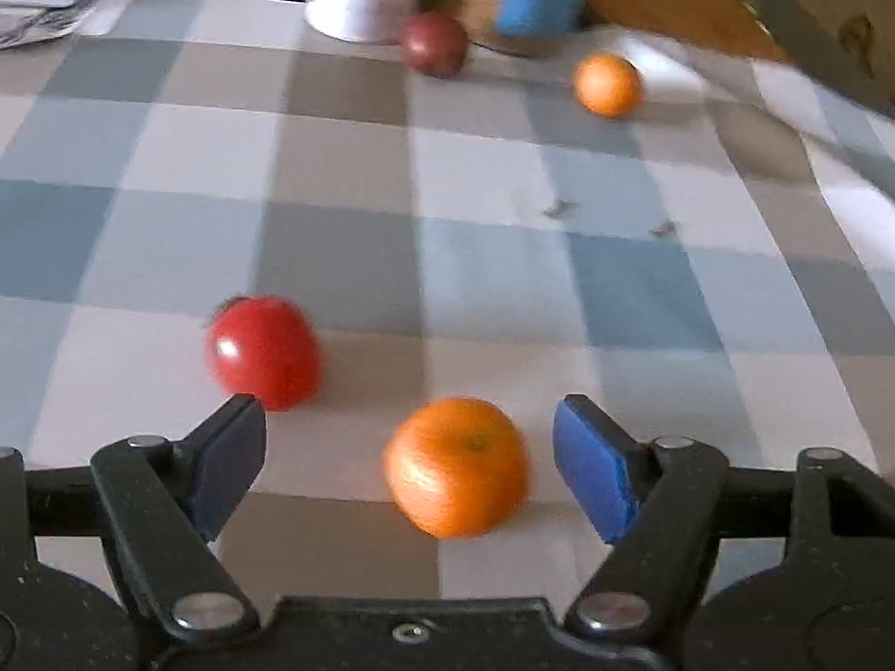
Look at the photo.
**Question:** Is it wrong to say that the large orange located at (458, 465) sits left of the small orange located at (608, 85) from the camera's point of view?
**Answer:** no

**Question:** Which side of the red tomato located at (264, 353), right or left from the camera's view, is farther from the small orange located at (608, 85) for a hand to reach in?
**Answer:** left

**Question:** Would a hand coming straight in from the left edge of the frame pass the dark red fruit located at (435, 43)'s horizontal position before reaching the red tomato located at (264, 353)'s?
**Answer:** no

**Question:** Suppose a depth sensor's output is colored so far things are bright and near things are dark. Which of the large orange located at (458, 465) or the small orange located at (608, 85) shows up darker?
**Answer:** the large orange

**Question:** When a scanner sweeps this picture from top to bottom, does it reach the red tomato located at (264, 353) earlier than the small orange located at (608, 85)?
**Answer:** no

